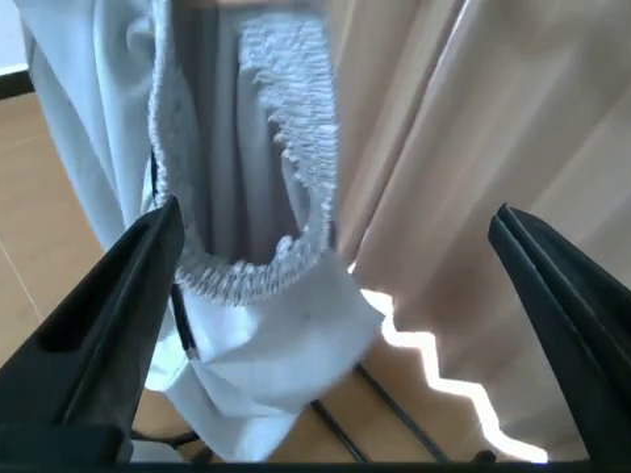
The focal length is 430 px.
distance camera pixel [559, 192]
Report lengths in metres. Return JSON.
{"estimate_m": 0.741}
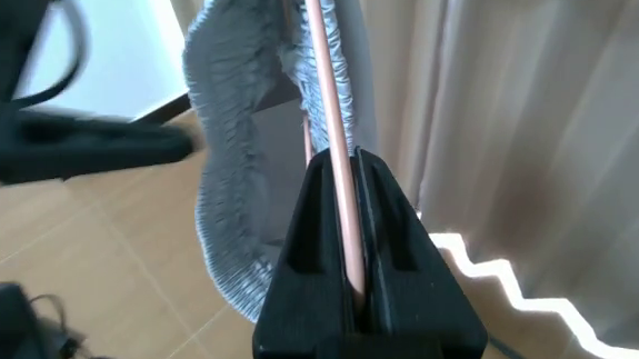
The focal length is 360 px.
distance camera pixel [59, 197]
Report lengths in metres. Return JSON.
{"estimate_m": 1.660}
